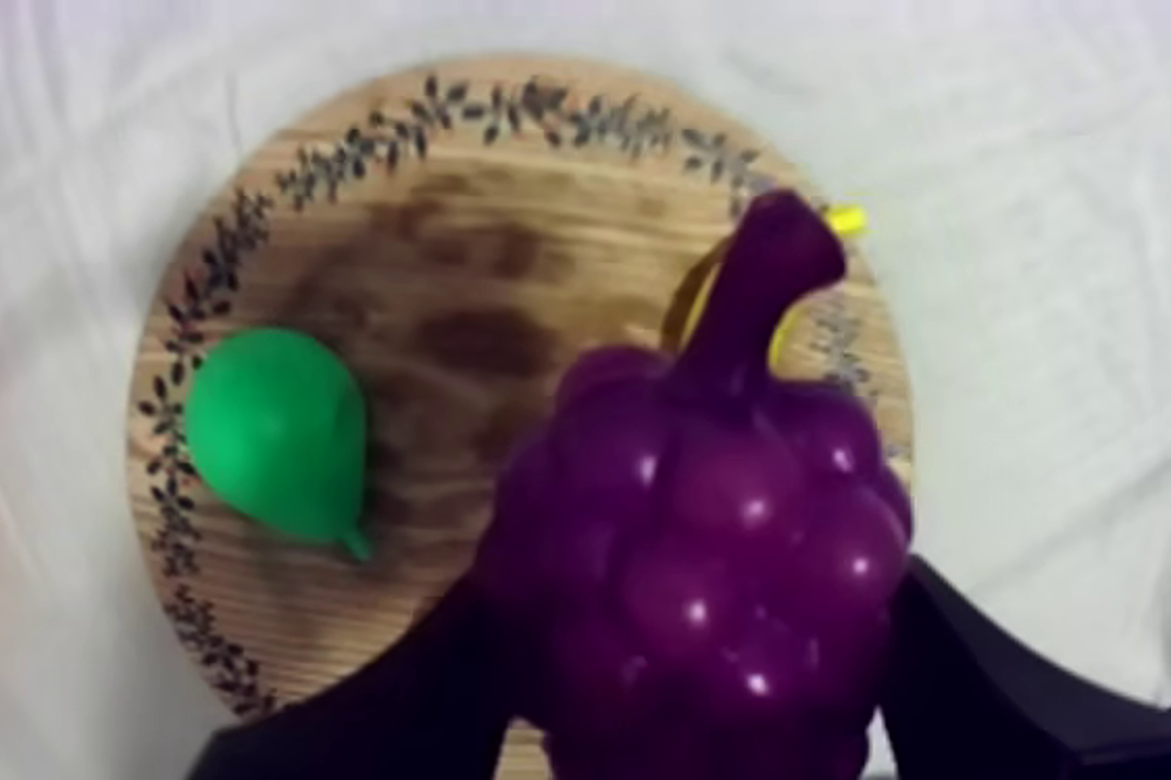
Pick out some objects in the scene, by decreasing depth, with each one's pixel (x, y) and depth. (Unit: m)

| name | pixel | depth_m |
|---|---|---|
| round wooden board | [459, 232] | 0.295 |
| green toy pear | [276, 424] | 0.233 |

